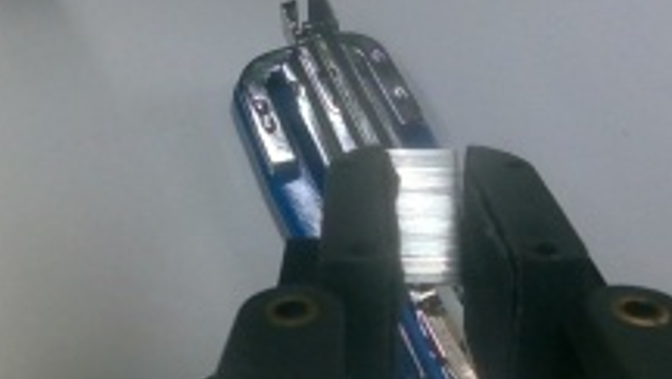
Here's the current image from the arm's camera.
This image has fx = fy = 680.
Question: Estimate depth: point (558, 1). I need it in centimetres. Answer in JSON.
Answer: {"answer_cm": 26.7}

Question: Kindly provide the distance between point (76, 138) and point (390, 181). I need it in centimetres. Answer in JSON.
Answer: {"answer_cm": 17.0}

Question: Tell me the distance between point (558, 1) and point (141, 194). I need it in centimetres. Answer in JSON.
Answer: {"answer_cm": 17.7}

Question: quick q: point (421, 203) farther from cam than point (552, 57)? Answer in JSON.
Answer: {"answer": false}

